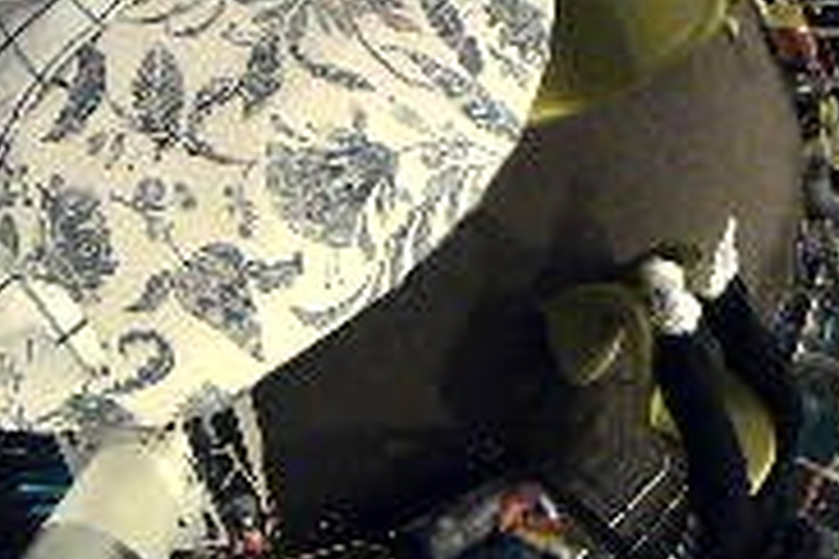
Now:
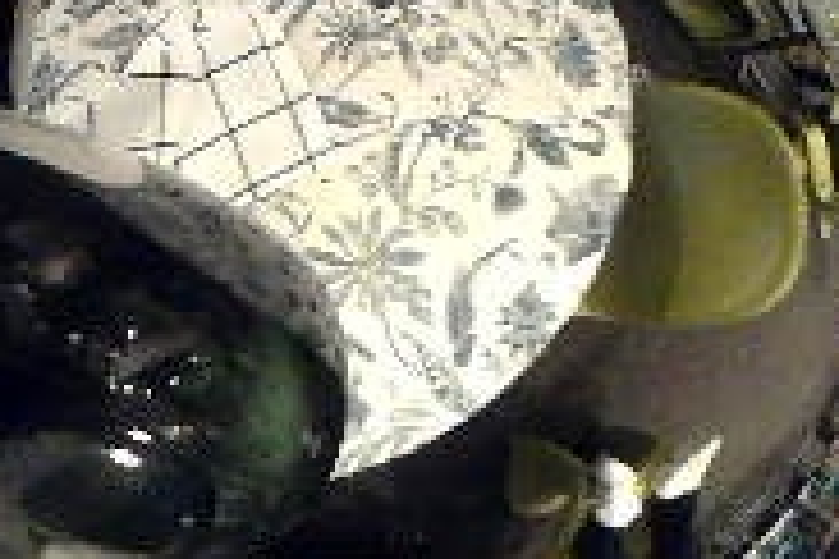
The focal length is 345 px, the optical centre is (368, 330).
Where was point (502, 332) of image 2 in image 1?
[498, 31]
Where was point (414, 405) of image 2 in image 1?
[446, 133]
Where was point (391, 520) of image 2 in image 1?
[461, 443]
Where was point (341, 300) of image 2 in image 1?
[299, 27]
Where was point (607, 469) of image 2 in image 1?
[655, 272]
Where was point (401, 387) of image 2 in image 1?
[418, 111]
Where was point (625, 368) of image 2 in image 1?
[614, 196]
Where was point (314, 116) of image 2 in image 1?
out of view
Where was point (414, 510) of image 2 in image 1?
[478, 423]
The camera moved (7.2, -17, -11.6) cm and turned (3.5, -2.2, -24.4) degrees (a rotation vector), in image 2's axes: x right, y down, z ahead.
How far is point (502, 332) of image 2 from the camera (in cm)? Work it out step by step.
In image 1: (498, 31)
Lens distortion: too large to triangulate
Estimated depth ≈ 33.9 cm
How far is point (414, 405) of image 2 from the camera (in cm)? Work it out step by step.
In image 1: (446, 133)
Lens distortion: too large to triangulate
Estimated depth ≈ 34.8 cm
